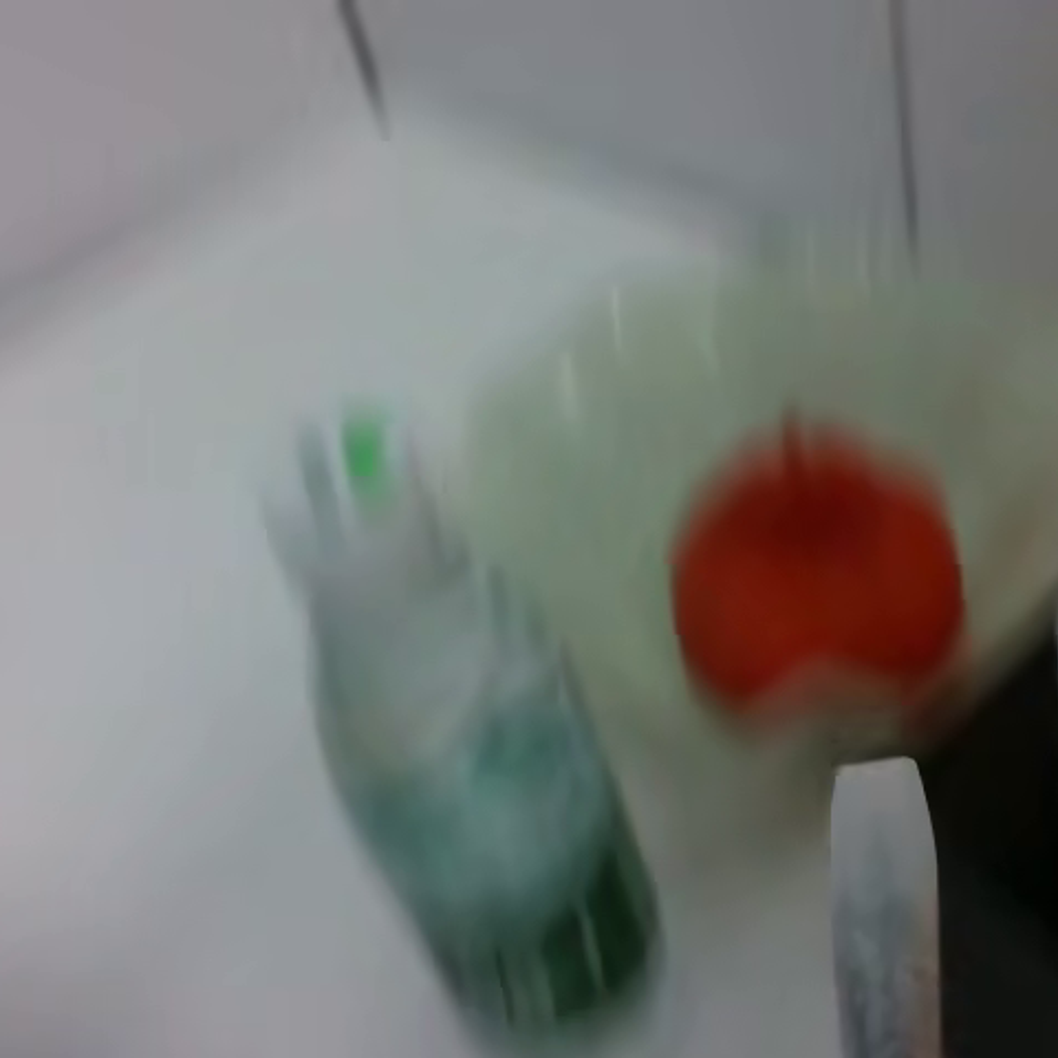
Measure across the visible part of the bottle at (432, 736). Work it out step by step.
True size ~ 5.5 cm
Edge pixels: (336, 781), (570, 673)
Apparent size = sqrt((570 - 336)**2 + (781 - 673)**2) = 258 px
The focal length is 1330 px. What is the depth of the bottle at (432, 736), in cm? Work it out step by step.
Distance = focal length * true size / apparent size = 1330 * 5.5 / 258 = 28.4 cm
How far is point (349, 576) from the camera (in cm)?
24.7
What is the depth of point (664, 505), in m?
0.49
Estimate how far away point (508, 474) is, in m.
0.47
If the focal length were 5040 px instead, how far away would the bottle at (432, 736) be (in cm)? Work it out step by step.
Distance = focal length * true size / apparent size = 5040 * 5.5 / 258 = 107.4 cm
